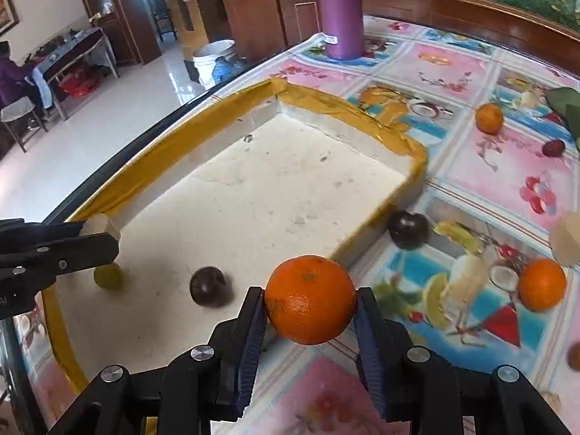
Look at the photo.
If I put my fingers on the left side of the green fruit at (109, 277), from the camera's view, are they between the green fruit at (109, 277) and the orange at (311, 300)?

No

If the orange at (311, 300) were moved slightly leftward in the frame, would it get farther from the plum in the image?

No

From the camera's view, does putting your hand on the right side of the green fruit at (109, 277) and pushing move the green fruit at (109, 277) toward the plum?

No

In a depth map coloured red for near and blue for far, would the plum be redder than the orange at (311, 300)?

No

